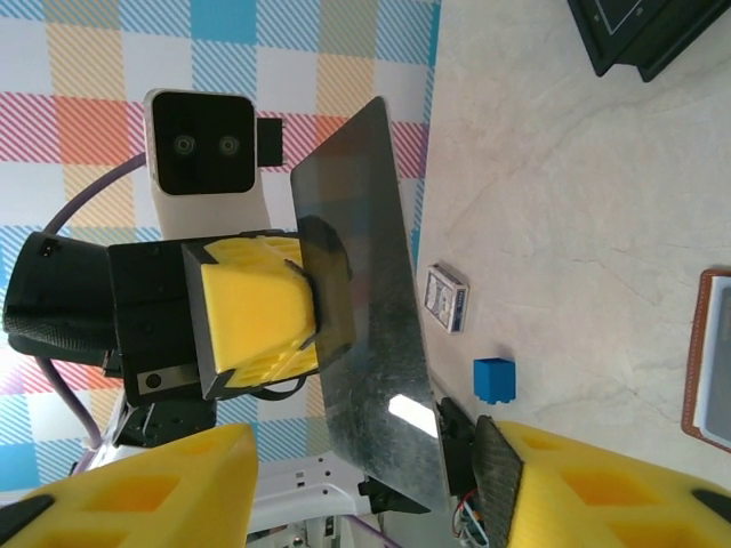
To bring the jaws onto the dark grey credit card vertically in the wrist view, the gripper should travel 1.2 cm up.
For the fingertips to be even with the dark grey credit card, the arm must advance 1.9 cm.
